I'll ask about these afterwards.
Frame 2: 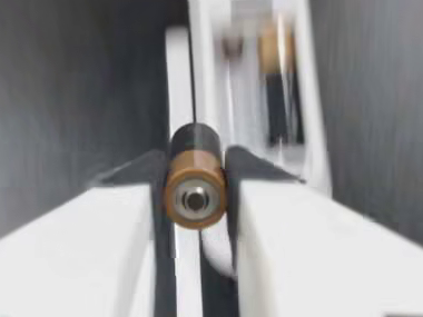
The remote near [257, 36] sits 26.6 centimeters from the camera.
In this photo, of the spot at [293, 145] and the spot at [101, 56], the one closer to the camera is the spot at [293, 145].
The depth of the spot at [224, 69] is 26.3 centimeters.
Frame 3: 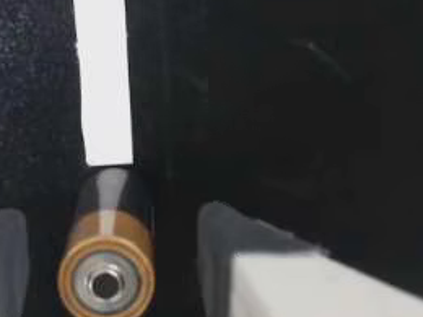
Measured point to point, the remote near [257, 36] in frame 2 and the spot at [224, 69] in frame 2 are 1.8 centimeters apart.
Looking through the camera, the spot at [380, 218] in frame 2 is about 26.1 centimeters away.
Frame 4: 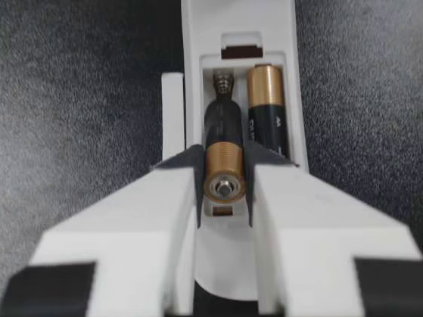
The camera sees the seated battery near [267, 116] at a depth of 17.7 centimeters.
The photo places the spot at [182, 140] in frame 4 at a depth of 19.8 centimeters.
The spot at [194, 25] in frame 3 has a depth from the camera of 18.7 centimeters.
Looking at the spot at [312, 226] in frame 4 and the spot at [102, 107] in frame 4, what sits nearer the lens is the spot at [312, 226] in frame 4.
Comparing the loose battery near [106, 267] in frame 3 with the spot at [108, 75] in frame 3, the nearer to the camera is the loose battery near [106, 267] in frame 3.
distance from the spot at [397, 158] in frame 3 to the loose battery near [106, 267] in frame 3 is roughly 6.8 centimeters
